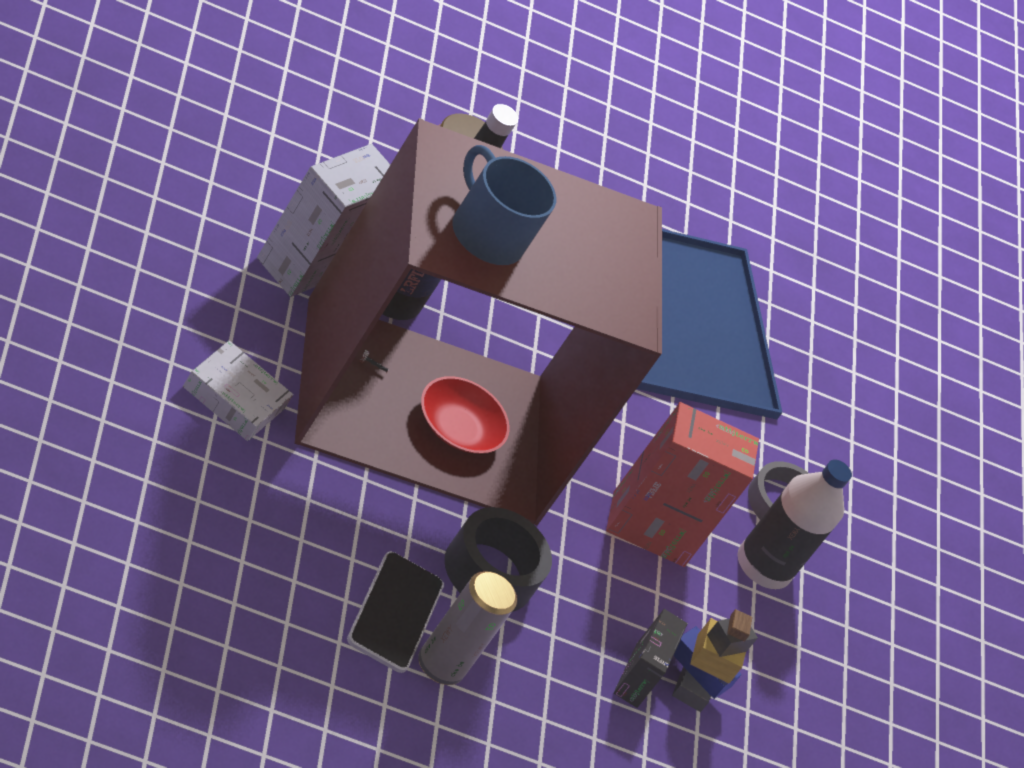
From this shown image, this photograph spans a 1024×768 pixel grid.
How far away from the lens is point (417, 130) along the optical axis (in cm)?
387.8

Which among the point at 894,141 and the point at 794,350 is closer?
the point at 794,350

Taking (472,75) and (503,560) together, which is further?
(472,75)

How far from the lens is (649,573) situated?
13.267 feet

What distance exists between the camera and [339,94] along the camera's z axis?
4.330 m

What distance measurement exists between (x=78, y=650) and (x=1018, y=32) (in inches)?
76.70

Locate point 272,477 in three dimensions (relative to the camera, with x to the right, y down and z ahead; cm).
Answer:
(-25.2, 9.8, 388.7)

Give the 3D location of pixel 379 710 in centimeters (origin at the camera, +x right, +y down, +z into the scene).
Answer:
(-13.4, 33.1, 374.4)

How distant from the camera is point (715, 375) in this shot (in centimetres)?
429.9

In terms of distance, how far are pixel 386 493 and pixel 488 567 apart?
0.152 m

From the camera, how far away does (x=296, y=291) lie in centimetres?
407.2

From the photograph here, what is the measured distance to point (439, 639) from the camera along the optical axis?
12.368ft

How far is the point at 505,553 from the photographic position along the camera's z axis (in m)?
3.963

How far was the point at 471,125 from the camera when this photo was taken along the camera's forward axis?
4.220 m

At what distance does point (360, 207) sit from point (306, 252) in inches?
3.24

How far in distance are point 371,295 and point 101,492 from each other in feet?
1.134

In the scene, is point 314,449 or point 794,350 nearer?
point 314,449

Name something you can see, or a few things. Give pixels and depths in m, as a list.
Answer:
- phone (395, 612): 3.829 m
- block (739, 625): 3.884 m
